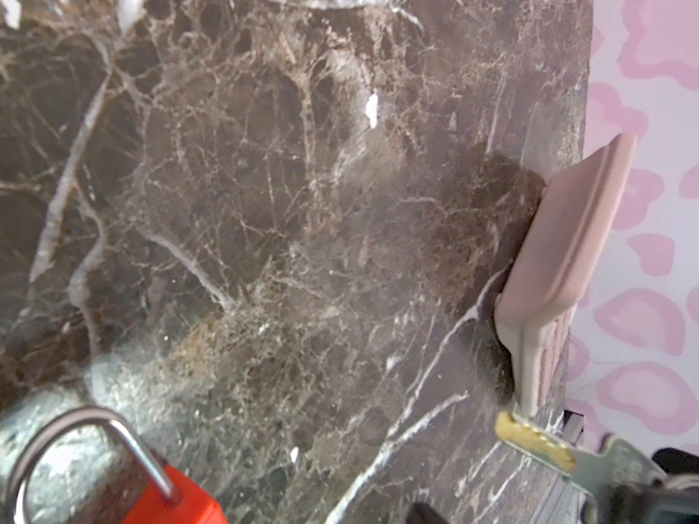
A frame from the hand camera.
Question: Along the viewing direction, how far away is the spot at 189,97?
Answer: 11.4 cm.

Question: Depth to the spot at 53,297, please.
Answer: 9.0 cm.

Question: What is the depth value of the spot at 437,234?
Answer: 24.4 cm.

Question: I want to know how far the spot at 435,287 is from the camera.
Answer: 25.1 cm.

